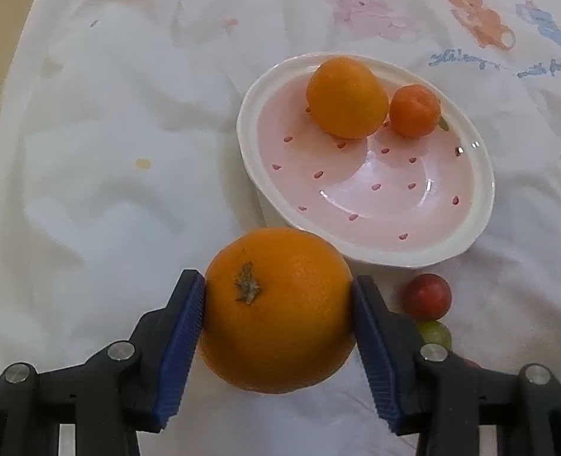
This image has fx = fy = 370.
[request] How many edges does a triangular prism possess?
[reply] Nine edges
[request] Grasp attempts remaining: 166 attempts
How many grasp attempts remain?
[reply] There are 166 grasp attempts remaining.
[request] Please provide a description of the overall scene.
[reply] A dark two-fingered gripper is positioned around an orange fruit above a wrinkled white cloth. Nearby is a white-rimmed dish with a pink interior that holds two orange-coloured items. Small red and green round items lie on the cloth to the right.
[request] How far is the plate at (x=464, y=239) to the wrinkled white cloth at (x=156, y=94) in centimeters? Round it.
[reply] The distance of the plate at (x=464, y=239) from the wrinkled white cloth at (x=156, y=94) is about 25 cm.
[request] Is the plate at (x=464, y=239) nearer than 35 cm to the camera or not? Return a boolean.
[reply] True
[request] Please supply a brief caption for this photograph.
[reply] Robot gripper at an orange beside a pink dish
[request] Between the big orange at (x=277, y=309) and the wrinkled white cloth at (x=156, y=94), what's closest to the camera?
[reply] Of the big orange at (x=277, y=309) and the wrinkled white cloth at (x=156, y=94), the shallower in depth is the big orange.
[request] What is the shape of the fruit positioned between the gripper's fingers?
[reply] The fruit between the fingers is round, close to a sphere.
